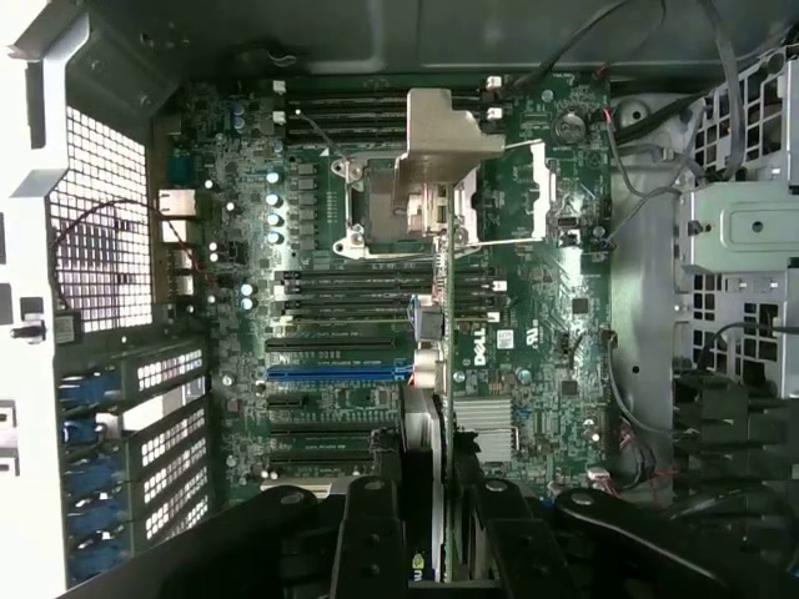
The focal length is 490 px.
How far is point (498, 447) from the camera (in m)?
0.344
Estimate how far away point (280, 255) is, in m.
0.345
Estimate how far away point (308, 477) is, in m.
0.351
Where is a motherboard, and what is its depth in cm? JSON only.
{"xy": [337, 306], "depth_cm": 34.4}
